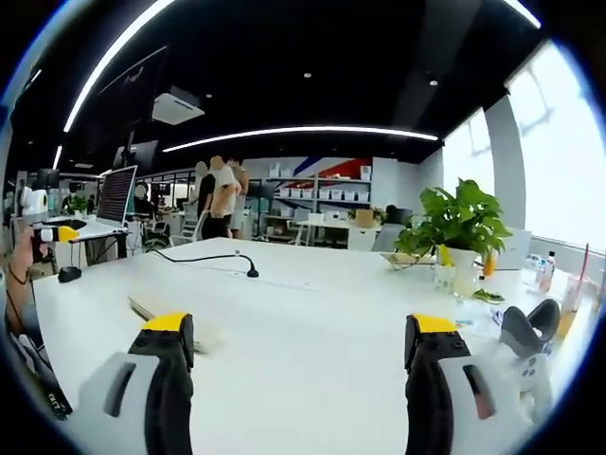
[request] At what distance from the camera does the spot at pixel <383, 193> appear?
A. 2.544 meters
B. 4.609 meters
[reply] B
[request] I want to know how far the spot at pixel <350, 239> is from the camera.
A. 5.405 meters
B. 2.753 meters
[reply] B
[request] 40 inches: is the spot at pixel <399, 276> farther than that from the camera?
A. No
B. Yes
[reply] A
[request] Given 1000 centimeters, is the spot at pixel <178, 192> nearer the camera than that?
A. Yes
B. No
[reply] A
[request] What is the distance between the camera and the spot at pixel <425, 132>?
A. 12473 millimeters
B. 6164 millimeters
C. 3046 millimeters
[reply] C
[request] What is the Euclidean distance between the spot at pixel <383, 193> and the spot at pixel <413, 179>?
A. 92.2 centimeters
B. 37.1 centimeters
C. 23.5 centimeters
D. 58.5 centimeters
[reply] A
